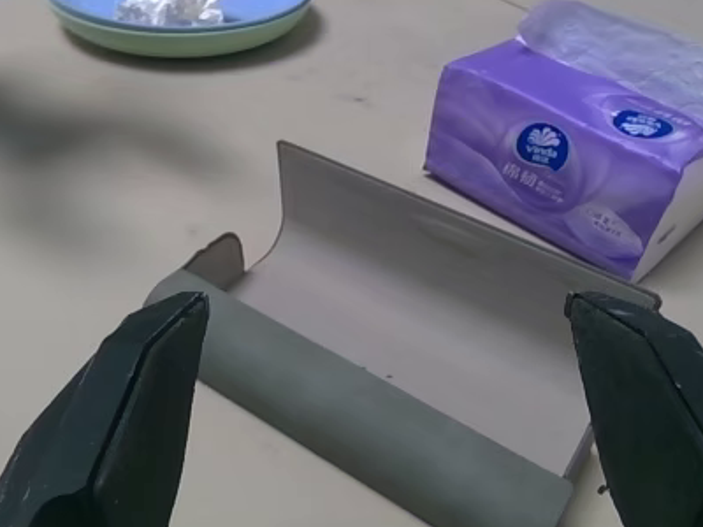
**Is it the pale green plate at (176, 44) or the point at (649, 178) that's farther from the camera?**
The pale green plate at (176, 44).

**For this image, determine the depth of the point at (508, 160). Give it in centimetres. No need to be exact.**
Approximately 32 centimetres.

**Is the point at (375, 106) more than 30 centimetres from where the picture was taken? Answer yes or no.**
Yes.

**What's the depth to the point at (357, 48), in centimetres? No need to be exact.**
Approximately 49 centimetres.

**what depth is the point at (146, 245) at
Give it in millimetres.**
Approximately 299 millimetres.

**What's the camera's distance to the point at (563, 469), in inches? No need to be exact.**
Approximately 9 inches.

